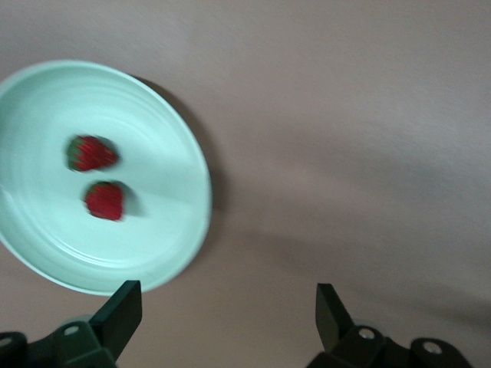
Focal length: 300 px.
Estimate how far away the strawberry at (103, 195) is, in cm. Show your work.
Physical size ≈ 3.0 cm
Edge pixels: (103, 182), (103, 218)
Size in the image = 218 − 182 = 36 px
Depth = focal length × physical size ÷ size in the image = 300 × 3.0 ÷ 36 = 25.0 cm
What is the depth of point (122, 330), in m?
0.129
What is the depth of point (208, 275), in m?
0.288
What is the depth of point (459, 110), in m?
0.233
